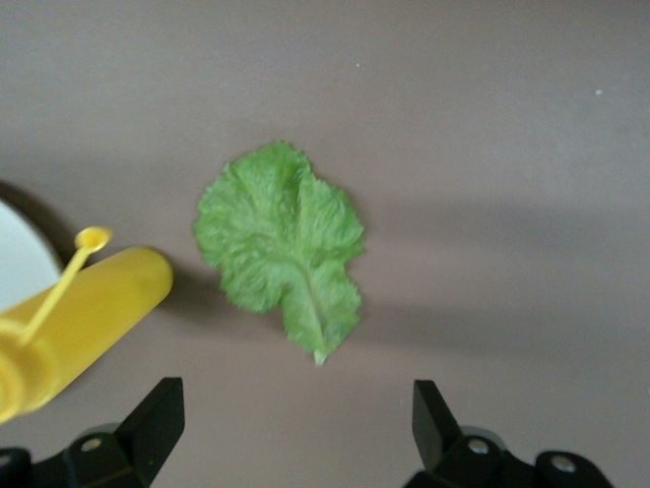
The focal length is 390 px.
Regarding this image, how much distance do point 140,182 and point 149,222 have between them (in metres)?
0.030

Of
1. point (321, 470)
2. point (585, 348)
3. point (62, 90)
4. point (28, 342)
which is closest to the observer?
point (28, 342)

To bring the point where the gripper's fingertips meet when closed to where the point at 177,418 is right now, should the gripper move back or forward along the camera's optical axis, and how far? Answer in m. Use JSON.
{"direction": "back", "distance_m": 0.019}

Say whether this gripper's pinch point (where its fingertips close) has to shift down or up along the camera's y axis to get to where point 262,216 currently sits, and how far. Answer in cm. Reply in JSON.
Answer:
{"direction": "up", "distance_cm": 8.1}

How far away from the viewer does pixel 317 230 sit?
0.904 feet

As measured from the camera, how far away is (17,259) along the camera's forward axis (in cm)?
29.9

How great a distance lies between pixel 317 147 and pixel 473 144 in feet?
0.369

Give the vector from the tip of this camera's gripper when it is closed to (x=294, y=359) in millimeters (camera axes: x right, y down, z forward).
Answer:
(-17, 35, 162)

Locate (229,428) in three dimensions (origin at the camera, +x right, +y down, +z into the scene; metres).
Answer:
(-0.087, 0.161, 0.344)

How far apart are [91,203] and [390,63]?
0.243 meters

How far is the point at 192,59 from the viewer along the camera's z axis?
10.68 inches

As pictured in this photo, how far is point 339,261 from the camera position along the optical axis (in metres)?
0.289

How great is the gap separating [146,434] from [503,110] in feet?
0.927

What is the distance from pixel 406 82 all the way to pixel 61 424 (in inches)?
16.06

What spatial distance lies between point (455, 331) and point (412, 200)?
0.113 metres

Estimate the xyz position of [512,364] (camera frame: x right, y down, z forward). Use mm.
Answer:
(153, 98, 323)

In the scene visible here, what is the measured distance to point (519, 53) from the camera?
266 millimetres

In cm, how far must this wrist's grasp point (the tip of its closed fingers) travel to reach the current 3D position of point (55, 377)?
11.5

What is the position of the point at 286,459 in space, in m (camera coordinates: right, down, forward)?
(-0.036, 0.191, 0.350)

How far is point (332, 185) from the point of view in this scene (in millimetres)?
271

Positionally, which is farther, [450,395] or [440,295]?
[450,395]

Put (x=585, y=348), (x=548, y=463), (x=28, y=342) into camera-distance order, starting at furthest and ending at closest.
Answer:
1. (x=585, y=348)
2. (x=28, y=342)
3. (x=548, y=463)

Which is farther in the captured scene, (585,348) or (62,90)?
(585,348)

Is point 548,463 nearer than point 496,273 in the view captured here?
Yes

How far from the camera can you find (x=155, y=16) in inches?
10.44

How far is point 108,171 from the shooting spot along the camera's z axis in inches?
11.45

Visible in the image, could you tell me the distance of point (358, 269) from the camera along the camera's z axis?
0.306m
